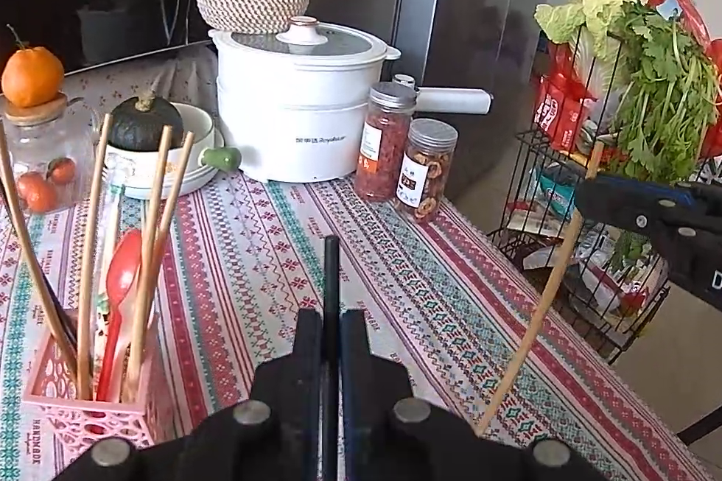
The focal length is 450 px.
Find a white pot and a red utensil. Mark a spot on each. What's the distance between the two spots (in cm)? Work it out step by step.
White pot: pixel (294, 92), depth ≈ 51.5 cm
Red utensil: pixel (126, 261), depth ≈ 21.8 cm
Difference in the image plane ≈ 17.5 cm
Depth difference = 51.5 - 21.8 = 29.7 cm
Straight-line distance = sqrt(difference in the image plane^2 + depth difference^2) = sqrt(17.5^2 + 29.7^2) = 34.5 cm
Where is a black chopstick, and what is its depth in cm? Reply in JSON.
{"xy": [64, 318], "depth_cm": 25.1}
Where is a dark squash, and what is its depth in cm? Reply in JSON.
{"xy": [138, 118], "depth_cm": 50.3}
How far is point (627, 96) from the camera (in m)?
0.391
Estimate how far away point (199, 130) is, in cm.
56.9
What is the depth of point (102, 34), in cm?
59.2
